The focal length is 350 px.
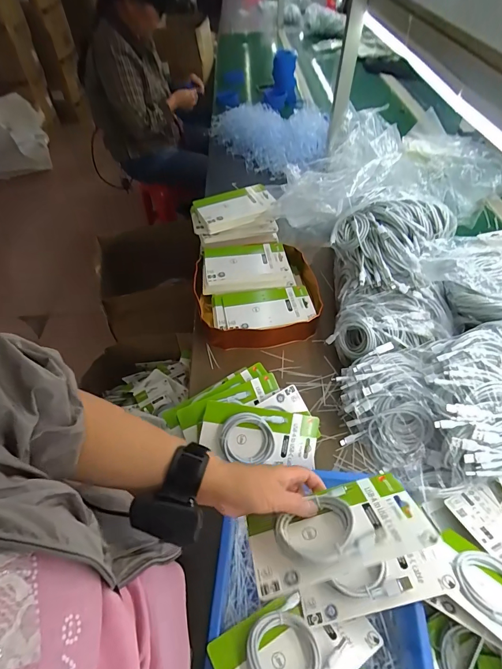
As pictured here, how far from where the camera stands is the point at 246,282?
76.4 cm

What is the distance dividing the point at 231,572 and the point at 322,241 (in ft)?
2.409

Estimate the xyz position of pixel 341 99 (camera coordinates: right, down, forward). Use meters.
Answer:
(0.278, -0.723, 1.069)

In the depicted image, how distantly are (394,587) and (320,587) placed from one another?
8.7 centimetres

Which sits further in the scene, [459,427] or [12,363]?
[459,427]

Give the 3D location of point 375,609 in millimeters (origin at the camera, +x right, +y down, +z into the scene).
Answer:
(141, 312, 399)

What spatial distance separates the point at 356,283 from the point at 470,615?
52.3 centimetres

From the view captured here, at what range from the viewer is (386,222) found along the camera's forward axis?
67.9cm

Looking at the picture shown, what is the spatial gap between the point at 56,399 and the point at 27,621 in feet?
0.482

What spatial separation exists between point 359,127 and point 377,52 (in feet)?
5.185

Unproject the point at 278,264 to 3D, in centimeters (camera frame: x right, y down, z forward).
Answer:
(6.1, -15.6, 77.8)

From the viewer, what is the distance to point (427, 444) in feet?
1.855

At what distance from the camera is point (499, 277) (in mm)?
549

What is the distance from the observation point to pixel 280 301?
0.732 m

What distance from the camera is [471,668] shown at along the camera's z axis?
15.69 inches

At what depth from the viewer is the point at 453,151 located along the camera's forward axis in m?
1.091

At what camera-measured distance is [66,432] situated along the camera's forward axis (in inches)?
11.55

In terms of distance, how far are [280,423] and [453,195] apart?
3.001 ft

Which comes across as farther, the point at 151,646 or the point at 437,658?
the point at 437,658

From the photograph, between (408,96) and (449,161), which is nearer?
(449,161)

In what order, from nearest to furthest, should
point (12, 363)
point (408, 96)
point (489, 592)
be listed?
point (12, 363)
point (489, 592)
point (408, 96)

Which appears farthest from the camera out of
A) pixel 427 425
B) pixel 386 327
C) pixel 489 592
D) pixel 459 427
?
pixel 386 327

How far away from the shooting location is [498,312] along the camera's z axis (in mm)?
585
